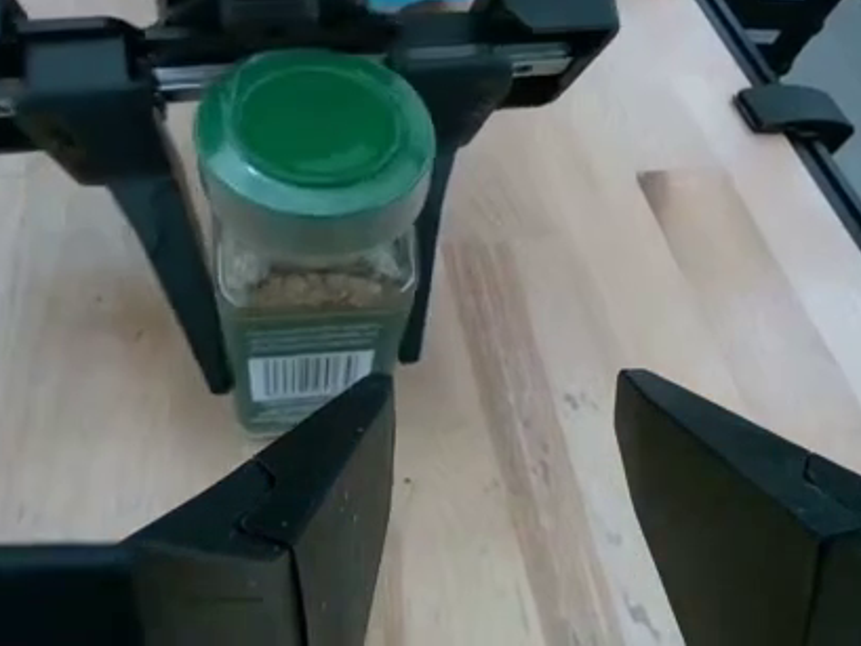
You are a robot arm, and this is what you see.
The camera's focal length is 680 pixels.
Question: Project the fingertip-to-green-lidded spice jar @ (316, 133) vector onto the approach axis: how long is it, in cm?
Answer: 3.0

Question: The gripper should point straight at the green-lidded spice jar. How far must it move in each in-plane direction, in cm? Use signs: + is right and down.
Answer: -3.2, -3.7

